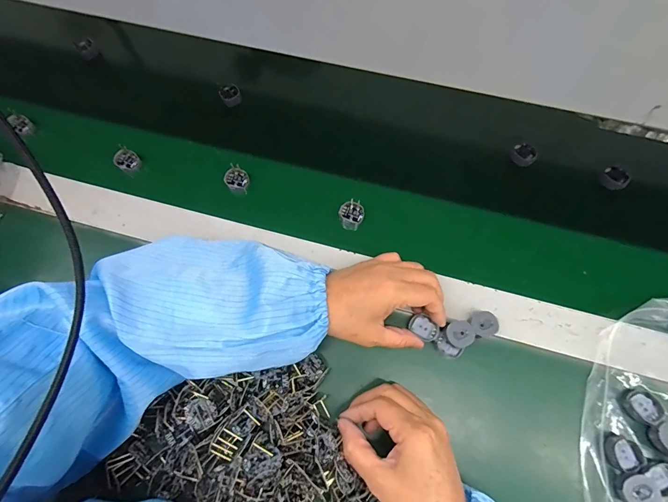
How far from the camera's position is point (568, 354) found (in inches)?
13.89

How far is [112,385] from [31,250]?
27.3cm

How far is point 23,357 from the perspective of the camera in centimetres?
25.1

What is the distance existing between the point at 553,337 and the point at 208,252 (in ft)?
1.195

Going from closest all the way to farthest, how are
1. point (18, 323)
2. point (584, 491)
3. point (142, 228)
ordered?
point (18, 323)
point (584, 491)
point (142, 228)

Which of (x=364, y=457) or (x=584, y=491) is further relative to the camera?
(x=584, y=491)

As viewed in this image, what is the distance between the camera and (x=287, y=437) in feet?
1.043

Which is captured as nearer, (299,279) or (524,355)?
(299,279)

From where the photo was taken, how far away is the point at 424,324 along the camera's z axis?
1.172ft

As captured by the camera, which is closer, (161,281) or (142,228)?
(161,281)

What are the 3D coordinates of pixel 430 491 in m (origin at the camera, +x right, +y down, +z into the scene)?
(0.070, 0.175, 0.255)

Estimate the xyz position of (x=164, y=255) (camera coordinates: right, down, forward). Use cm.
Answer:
(-17.0, 0.4, 35.3)

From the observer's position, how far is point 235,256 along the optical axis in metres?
0.357

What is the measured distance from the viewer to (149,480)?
31.9cm

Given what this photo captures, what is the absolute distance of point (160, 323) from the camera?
0.969 feet

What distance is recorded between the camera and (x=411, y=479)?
0.260m

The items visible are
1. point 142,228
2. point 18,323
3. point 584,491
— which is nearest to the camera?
point 18,323

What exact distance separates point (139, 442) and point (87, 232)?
24.1 centimetres

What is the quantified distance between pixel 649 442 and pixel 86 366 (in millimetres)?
499

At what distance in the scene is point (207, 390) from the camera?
1.105ft

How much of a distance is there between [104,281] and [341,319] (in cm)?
20.7

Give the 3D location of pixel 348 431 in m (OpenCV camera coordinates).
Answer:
(0.013, 0.155, 0.303)

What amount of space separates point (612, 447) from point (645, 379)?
0.077 m
